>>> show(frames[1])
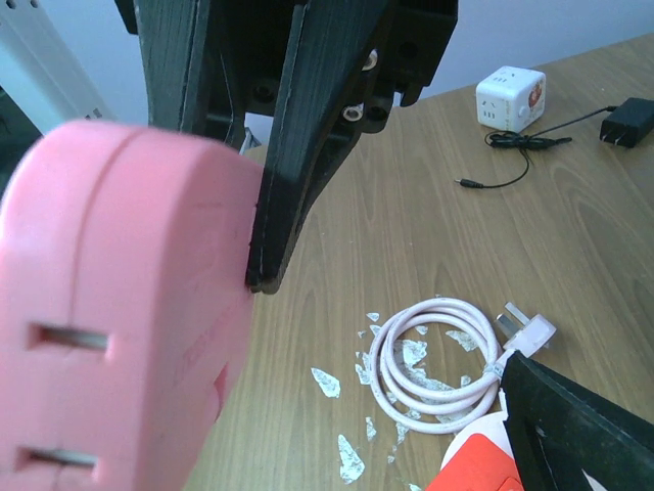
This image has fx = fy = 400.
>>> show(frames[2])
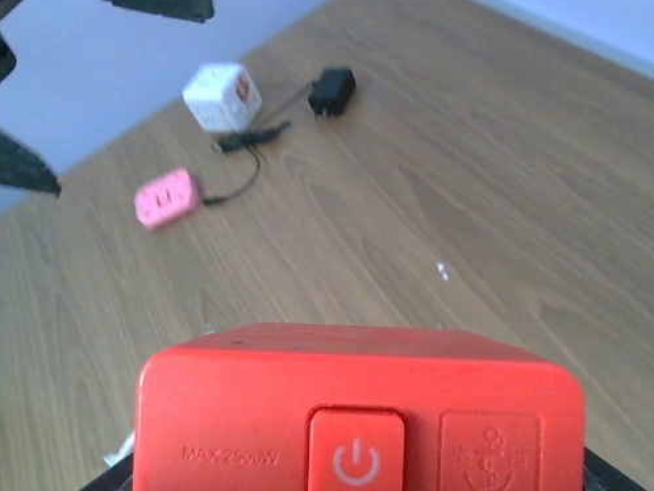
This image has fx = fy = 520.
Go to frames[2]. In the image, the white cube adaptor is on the left.
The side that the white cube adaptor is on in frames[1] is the right.
